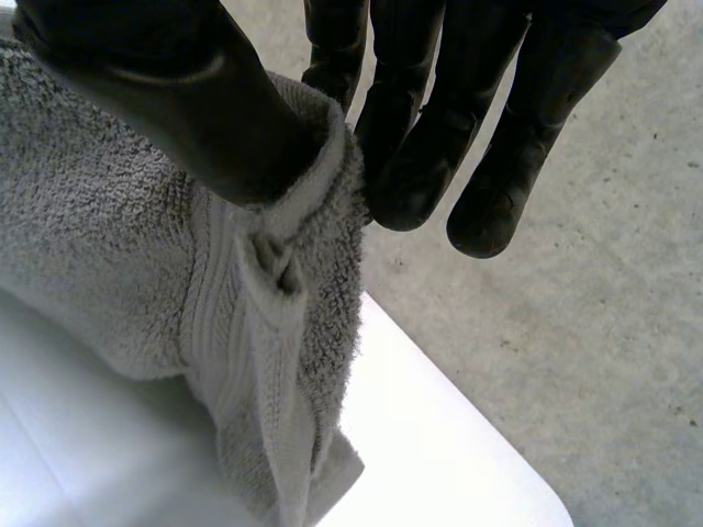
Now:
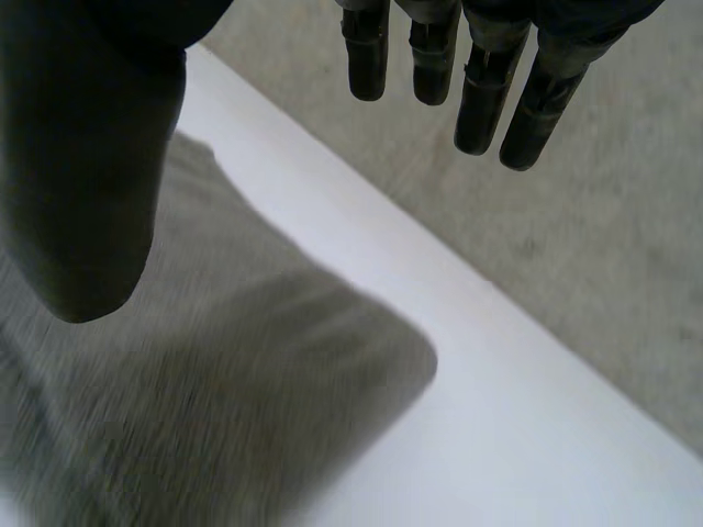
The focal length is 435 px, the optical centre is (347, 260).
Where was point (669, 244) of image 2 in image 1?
[496, 270]
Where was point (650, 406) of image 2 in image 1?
[477, 399]
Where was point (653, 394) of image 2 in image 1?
[480, 390]
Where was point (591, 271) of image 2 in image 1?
[442, 288]
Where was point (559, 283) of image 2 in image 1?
[418, 296]
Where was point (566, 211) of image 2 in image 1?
[426, 237]
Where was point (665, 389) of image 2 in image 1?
[488, 385]
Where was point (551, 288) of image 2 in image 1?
[412, 299]
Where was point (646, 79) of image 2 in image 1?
[487, 141]
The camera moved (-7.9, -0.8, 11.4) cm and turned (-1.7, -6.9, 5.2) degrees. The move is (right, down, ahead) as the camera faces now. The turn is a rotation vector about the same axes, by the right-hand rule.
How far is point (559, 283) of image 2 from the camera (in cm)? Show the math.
Match in image 1: (418, 296)
Lens distortion: small
With the camera's turn undone = (418, 296) rotated by (1.7, 6.9, -5.2) degrees = (475, 275)
Disparity in x = 475 - 559 = -84 px
Pixels from centre = 475 - 347 = 128 px
Depth = (focal length * move right - pixels from centre * move ahead) / disparity = (435 * (-7.9) - 128 * 11.4) / (-84) = (-3436.5 - 1459.2) / (-84) = -4895.7 / (-84) = 58.3 cm
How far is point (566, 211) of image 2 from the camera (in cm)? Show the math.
Match in image 1: (426, 237)
Lens distortion: small
With the camera's turn undone = (426, 237) rotated by (1.7, 6.9, -5.2) degrees = (479, 213)
Disparity in x = 479 - 566 = -87 px
Pixels from centre = 479 - 347 = 132 px
Depth = (focal length * move right - pixels from centre * move ahead) / disparity = (435 * (-7.9) - 132 * 11.4) / (-87) = (-3436.5 - 1504.8) / (-87) = -4941.3 / (-87) = 56.8 cm
